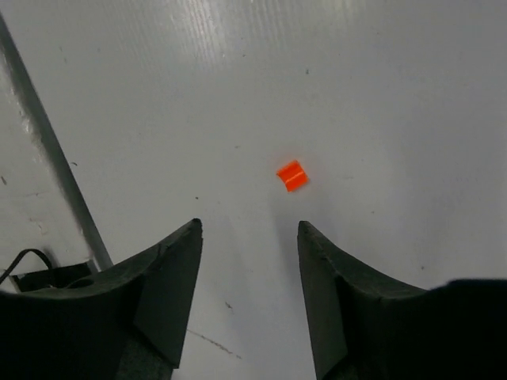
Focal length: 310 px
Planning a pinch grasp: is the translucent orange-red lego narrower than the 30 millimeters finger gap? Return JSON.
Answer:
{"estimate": true}
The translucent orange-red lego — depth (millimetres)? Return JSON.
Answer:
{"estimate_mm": 214}
